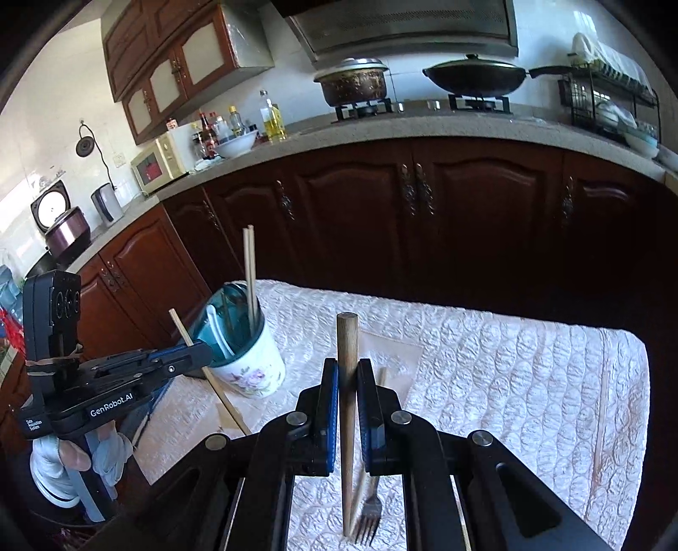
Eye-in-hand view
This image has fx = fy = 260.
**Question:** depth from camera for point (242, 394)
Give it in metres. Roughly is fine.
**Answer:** 0.39 m.

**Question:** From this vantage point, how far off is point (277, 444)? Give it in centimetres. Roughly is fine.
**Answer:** 7 cm.

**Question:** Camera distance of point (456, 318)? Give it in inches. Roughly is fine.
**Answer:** 13 in.

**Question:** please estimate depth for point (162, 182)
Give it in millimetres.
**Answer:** 1144 mm.

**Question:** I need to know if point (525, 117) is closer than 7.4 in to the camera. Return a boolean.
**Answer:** False

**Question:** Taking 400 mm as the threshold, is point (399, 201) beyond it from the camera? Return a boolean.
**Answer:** True

